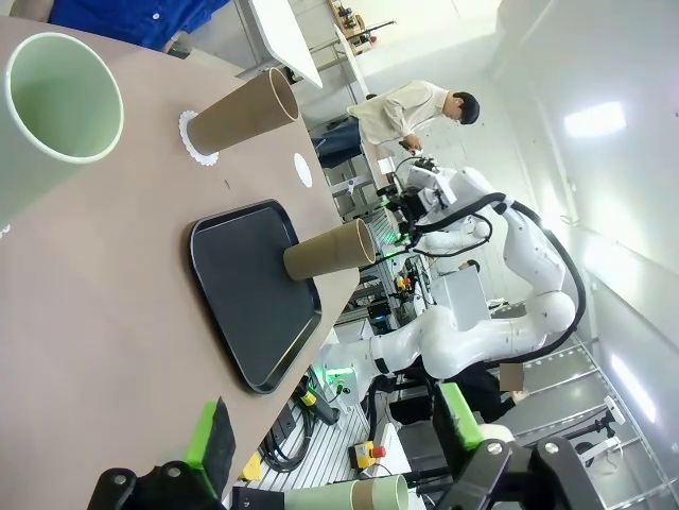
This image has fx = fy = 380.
the bare coaster @ (x=305, y=171)/point (x=623, y=82) closer to camera	the bare coaster @ (x=305, y=171)
distance point (x=335, y=387) to the bare coaster @ (x=305, y=171)	2 ft
nearer of point (x=335, y=387) and point (x=623, y=394)	point (x=335, y=387)
point (x=656, y=403) vs point (x=335, y=44) closest	point (x=656, y=403)
point (x=335, y=44) to point (x=656, y=403) straight line	16 ft
point (x=366, y=66) distance from viewpoint	13 ft
